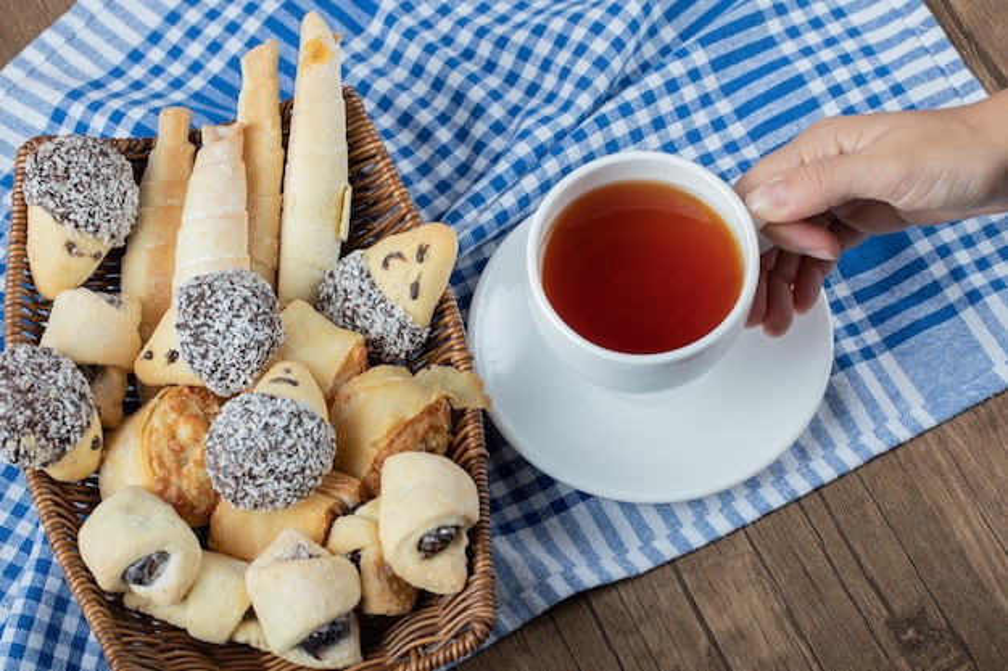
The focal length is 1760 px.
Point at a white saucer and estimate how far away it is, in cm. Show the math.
Pixel: (644, 425)
Opposite edges: (477, 370), (805, 425)
Apparent size = sqrt((805 - 477)^2 + (425 - 370)^2) = 333 px
Actual size ≈ 14.2 cm
Depth = focal length * actual size / apparent size = 1760 * 14.2 / 333 = 75.1 cm
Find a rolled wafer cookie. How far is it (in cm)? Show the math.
Pixel: (313, 166)
Opposite edges: (306, 301), (319, 15)
Apparent size = sqrt((319 - 306)^2 + (301 - 15)^2) = 286 px
Actual size ≈ 12.0 cm
Depth = focal length * actual size / apparent size = 1760 * 12.0 / 286 = 73.8 cm
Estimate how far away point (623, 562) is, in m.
0.768
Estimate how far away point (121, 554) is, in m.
0.650
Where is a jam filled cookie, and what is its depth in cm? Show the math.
Pixel: (427, 520)
Opposite edges: (419, 452), (437, 592)
Apparent size = sqrt((437 - 419)^2 + (592 - 452)^2) = 141 px
Actual size ≈ 5.3 cm
Depth = focal length * actual size / apparent size = 1760 * 5.3 / 141 = 66.2 cm
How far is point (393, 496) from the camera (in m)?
0.657
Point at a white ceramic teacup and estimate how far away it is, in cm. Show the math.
Pixel: (660, 361)
Opposite edges: (628, 390), (654, 152)
Apparent size = sqrt((654 - 628)^2 + (390 - 152)^2) = 239 px
Actual size ≈ 9.3 cm
Depth = focal length * actual size / apparent size = 1760 * 9.3 / 239 = 68.5 cm
